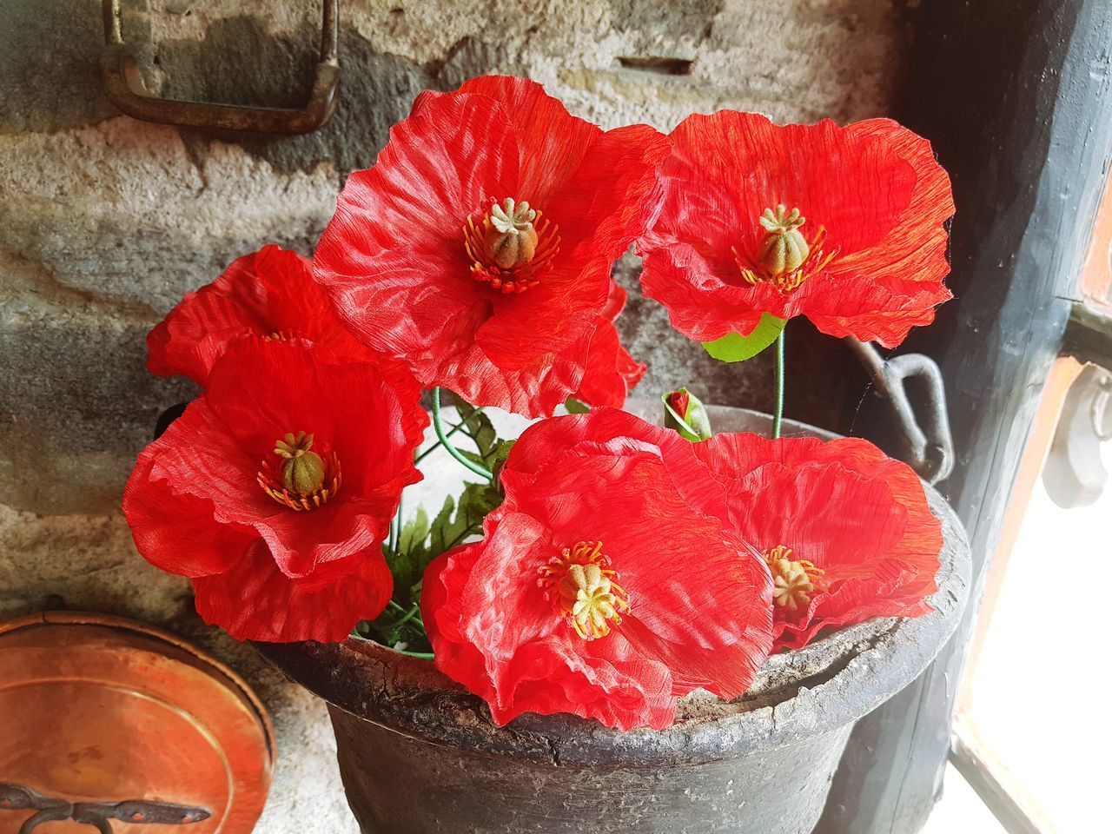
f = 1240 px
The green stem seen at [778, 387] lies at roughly 482 millimetres from the camera.
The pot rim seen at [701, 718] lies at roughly 435 millimetres from the camera.
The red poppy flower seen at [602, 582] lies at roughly 413 millimetres from the camera.
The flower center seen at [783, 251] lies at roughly 437 millimetres from the camera.
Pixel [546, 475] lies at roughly 409 millimetres from the camera.
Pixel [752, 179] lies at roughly 456 millimetres from the camera.
